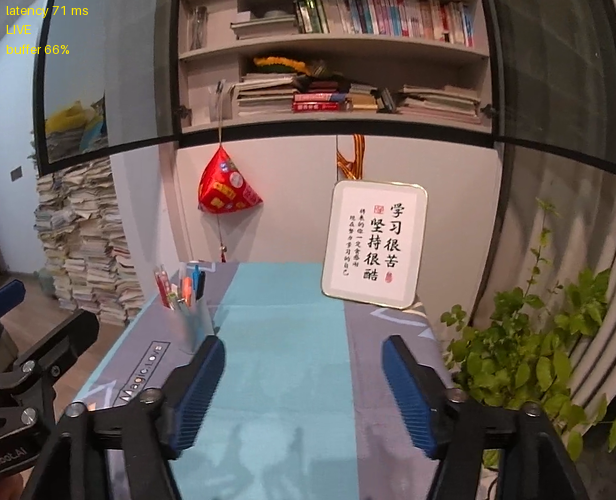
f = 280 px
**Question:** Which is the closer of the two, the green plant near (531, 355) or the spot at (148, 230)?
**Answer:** the green plant near (531, 355)

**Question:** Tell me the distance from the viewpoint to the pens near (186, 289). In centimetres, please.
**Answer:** approximately 42.7 centimeters

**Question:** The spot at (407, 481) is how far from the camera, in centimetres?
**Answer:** approximately 21.6 centimeters

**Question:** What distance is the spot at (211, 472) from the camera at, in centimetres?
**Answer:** approximately 23.3 centimeters

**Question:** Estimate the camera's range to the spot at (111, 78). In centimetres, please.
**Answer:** approximately 65.3 centimeters

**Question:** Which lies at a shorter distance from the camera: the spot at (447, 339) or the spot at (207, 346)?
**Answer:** the spot at (207, 346)

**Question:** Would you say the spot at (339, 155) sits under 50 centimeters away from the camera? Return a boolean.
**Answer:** false

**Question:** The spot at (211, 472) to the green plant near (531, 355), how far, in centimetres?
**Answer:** approximately 68.4 centimeters

